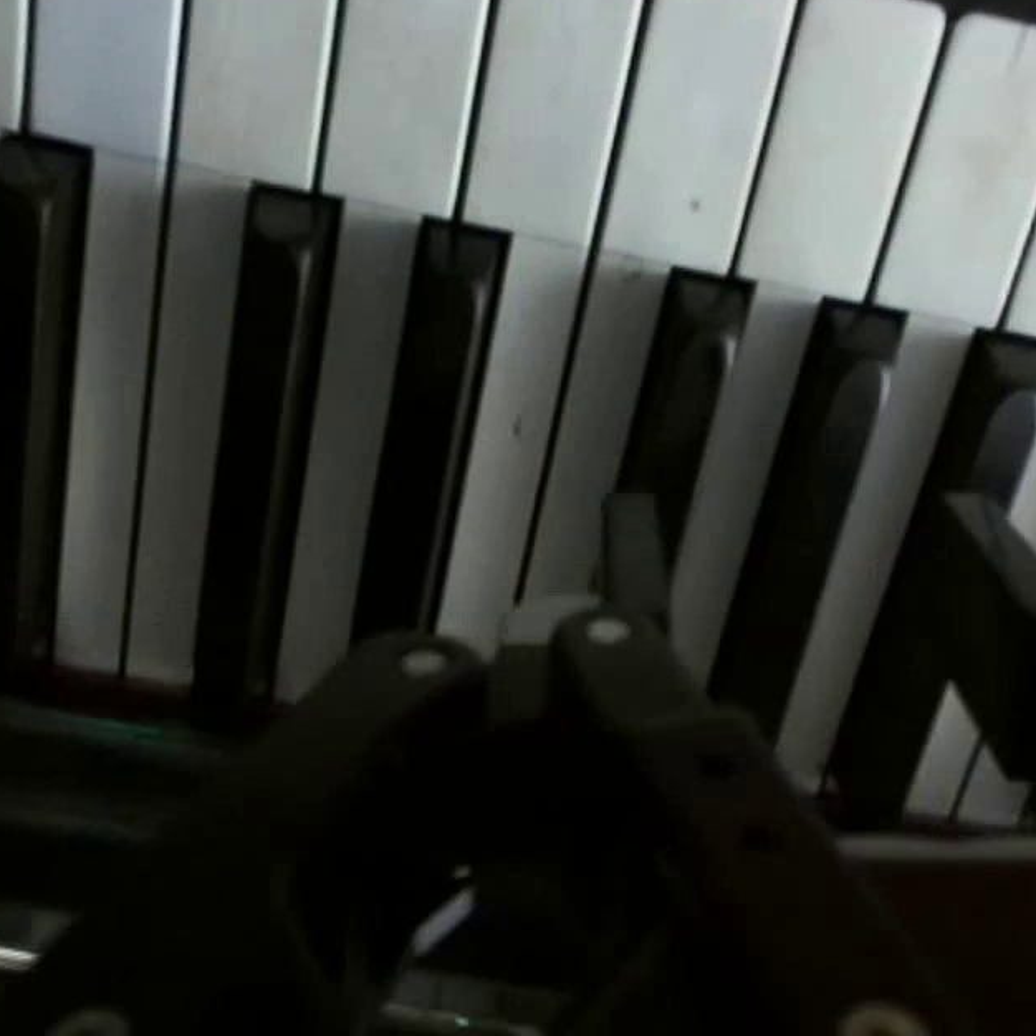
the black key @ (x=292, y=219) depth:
200 mm
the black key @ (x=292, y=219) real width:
15 mm
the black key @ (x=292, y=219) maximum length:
101 mm
